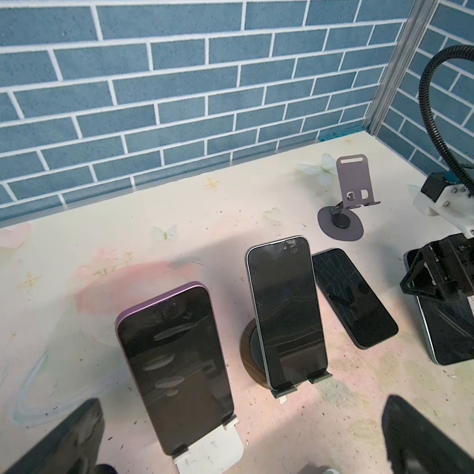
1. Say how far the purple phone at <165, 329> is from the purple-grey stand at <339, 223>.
38.8 cm or so.
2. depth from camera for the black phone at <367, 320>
39.2 cm, roughly.
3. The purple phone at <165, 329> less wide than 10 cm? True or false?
True
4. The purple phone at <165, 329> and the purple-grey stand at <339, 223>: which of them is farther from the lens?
It's the purple-grey stand.
